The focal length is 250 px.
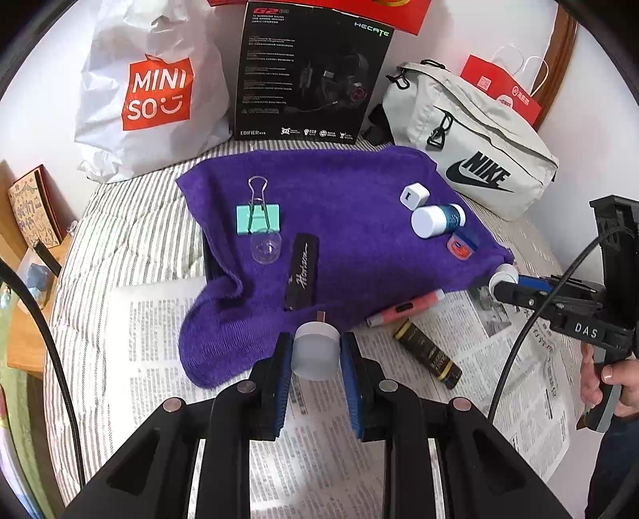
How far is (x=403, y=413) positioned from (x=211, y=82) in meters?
0.35

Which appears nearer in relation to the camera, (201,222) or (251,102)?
(201,222)

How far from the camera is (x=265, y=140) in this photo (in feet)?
1.14

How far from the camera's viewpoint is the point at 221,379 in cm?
15.6

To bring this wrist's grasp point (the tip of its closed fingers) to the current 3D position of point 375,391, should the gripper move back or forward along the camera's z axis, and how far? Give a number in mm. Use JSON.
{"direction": "back", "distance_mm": 56}

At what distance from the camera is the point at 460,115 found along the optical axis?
28.0cm

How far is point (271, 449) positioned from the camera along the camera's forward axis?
13.7cm

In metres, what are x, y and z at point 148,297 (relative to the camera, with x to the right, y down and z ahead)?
(-0.144, 0.017, 0.175)

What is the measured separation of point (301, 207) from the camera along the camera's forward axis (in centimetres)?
26.4

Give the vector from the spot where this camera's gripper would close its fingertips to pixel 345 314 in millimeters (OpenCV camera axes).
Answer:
(21, -8, 45)

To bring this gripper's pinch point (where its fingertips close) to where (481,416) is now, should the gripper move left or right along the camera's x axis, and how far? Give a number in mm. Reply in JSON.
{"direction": "right", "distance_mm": 53}

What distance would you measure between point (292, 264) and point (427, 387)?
0.16m

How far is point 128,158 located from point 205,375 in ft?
0.95

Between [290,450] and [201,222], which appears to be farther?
[201,222]

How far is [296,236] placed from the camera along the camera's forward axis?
226 millimetres

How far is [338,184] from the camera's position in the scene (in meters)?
0.30

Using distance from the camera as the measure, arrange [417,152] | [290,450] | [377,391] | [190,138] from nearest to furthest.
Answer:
1. [377,391]
2. [290,450]
3. [190,138]
4. [417,152]

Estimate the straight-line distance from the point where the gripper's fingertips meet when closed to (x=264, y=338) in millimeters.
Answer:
44

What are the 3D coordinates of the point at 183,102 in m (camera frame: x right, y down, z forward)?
(-0.149, -0.197, 0.193)

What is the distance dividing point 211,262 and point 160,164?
214mm

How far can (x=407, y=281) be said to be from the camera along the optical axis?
0.23m

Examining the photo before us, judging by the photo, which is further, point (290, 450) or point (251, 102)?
point (251, 102)

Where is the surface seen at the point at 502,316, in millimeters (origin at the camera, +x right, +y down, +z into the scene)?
(235, 49, 240)

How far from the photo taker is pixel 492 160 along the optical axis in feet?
0.99

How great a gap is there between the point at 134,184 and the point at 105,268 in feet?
0.46

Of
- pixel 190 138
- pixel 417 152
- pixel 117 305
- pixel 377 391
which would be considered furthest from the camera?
pixel 417 152
